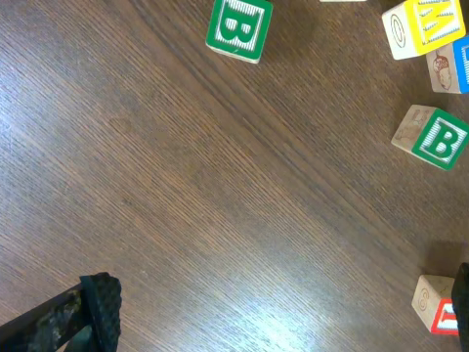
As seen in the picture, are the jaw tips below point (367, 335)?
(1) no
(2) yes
(1) no
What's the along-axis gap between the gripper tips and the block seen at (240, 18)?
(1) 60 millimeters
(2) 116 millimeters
(2) 116 millimeters
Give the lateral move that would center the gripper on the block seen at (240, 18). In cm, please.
Left by 1.9 centimeters.
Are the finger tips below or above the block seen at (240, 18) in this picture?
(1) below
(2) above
(1) below
